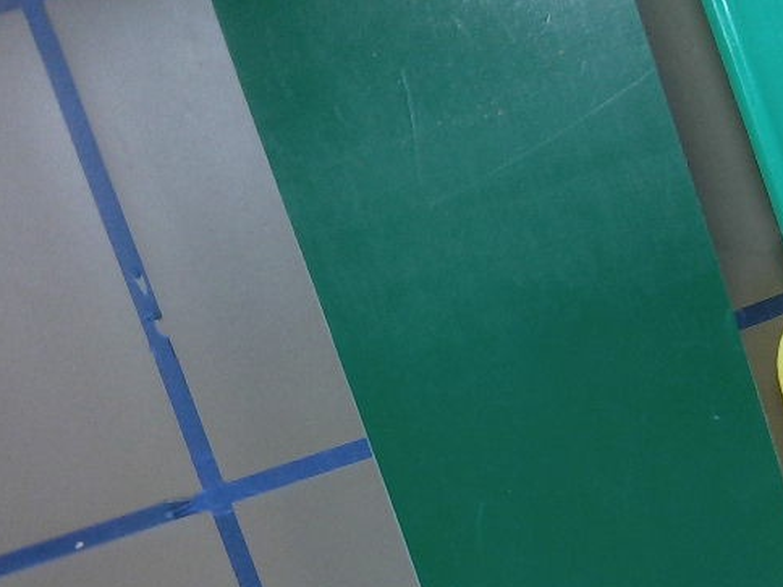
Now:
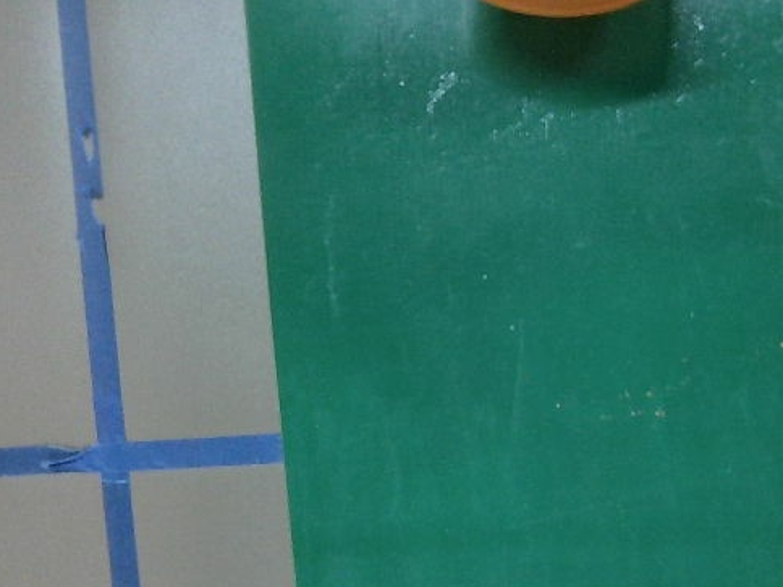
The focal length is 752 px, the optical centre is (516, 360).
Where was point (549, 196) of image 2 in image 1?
[489, 258]
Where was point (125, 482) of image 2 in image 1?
[230, 512]
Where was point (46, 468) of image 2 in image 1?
[170, 517]
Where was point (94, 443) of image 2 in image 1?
[201, 491]
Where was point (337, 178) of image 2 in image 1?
[360, 277]
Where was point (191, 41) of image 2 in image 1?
[198, 193]
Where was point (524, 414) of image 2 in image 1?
[507, 388]
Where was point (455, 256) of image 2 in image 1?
[443, 306]
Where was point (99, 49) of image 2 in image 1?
[130, 213]
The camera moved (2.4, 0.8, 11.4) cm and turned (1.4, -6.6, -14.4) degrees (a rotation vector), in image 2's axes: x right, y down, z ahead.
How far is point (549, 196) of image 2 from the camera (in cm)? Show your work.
In image 1: (489, 258)
Lens distortion: small
With the camera's turn undone = (489, 258) rotated by (-1.4, 6.6, 14.4) degrees = (599, 283)
Shift in y = 283 − 196 = 87 px
Pixels from centre = 283 − 360 = -77 px
Depth = (focal length × move down − pixels from centre × move ahead) ÷ shift = (752 × 0.8 − (-77) × 11.4) ÷ 87 = (601.6 − (-877.8)) ÷ 87 = 1479.4 ÷ 87 = 17.0 cm
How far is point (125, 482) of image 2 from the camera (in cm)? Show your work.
In image 1: (230, 512)
Lens distortion: small
With the camera's turn undone = (230, 512) rotated by (-1.4, 6.6, 14.4) degrees = (294, 462)
Shift in x = 294 − 125 = 169 px
Pixels from centre = 294 − 516 = -222 px
Depth = (focal length × move right − pixels from centre × move ahead) ÷ shift = (752 × 2.4 − (-222) × 11.4) ÷ 169 = (1804.8 − (-2530.8)) ÷ 169 = 4335.6 ÷ 169 = 25.7 cm
